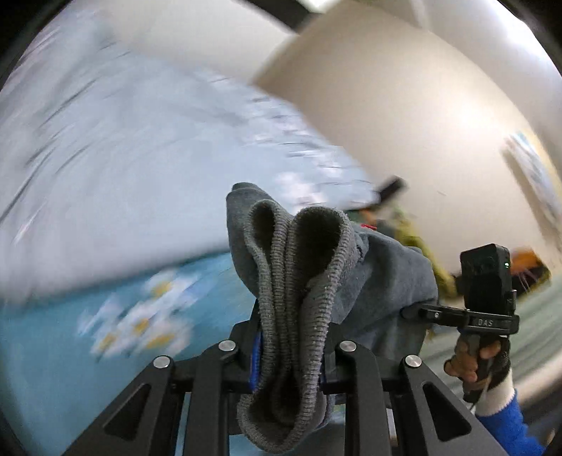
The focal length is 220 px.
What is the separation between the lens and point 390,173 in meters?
1.944

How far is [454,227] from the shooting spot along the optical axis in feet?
5.347

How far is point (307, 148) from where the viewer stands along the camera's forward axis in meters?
0.971

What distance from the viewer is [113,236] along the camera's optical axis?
0.268m

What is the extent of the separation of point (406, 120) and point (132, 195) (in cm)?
231.4

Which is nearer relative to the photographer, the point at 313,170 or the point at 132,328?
the point at 132,328

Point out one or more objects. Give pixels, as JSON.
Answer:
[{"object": "teal floral blanket", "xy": [50, 352]}]

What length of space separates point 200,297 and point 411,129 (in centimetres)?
228.0

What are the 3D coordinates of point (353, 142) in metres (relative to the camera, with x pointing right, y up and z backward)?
(0.766, 0.926, -2.112)

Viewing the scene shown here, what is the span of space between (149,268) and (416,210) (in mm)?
2220

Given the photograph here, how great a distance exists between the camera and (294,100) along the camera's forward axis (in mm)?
2374

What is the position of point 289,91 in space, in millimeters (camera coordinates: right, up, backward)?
(102, 1775, -2385)

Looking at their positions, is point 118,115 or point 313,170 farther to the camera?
point 313,170

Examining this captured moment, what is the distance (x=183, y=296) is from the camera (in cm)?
34.0

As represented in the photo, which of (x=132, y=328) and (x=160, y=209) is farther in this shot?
(x=160, y=209)

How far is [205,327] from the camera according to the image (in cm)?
33.4

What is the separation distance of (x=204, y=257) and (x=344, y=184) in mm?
775

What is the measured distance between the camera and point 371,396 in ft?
0.153
